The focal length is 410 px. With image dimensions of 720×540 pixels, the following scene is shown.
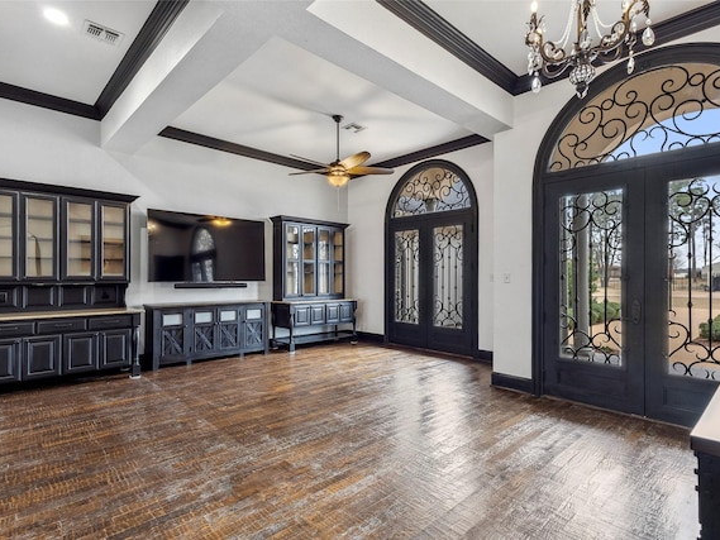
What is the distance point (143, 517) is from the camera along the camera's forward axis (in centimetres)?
207

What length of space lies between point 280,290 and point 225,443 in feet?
12.3

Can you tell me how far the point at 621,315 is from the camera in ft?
11.9

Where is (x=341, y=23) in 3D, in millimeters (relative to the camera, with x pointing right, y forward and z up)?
(-125, 2689, 1628)

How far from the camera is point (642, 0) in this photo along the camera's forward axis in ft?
6.75

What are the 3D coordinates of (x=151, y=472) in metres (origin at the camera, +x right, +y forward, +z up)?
(-1.30, 2.53, -1.26)

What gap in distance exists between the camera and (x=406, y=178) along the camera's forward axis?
6902mm

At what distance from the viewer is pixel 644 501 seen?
223 centimetres

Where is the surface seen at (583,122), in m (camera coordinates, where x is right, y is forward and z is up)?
(2.11, 3.84, 1.39)

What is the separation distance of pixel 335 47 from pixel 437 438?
2.95 m

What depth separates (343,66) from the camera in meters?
3.18

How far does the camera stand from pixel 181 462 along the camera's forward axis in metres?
2.66

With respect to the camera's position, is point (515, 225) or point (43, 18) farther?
point (515, 225)

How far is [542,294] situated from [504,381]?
1029mm

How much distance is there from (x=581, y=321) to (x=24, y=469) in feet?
14.7

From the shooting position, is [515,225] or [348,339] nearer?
[515,225]

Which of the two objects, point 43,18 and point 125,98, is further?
point 125,98

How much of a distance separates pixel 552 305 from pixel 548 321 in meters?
0.17

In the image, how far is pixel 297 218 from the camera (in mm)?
6730

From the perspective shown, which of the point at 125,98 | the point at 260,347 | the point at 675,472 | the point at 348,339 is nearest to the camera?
the point at 675,472

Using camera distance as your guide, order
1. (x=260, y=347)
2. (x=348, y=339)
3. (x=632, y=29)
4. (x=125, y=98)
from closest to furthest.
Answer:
1. (x=632, y=29)
2. (x=125, y=98)
3. (x=260, y=347)
4. (x=348, y=339)

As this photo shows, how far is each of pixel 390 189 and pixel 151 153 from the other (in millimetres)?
3738

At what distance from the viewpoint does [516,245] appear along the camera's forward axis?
4301 mm
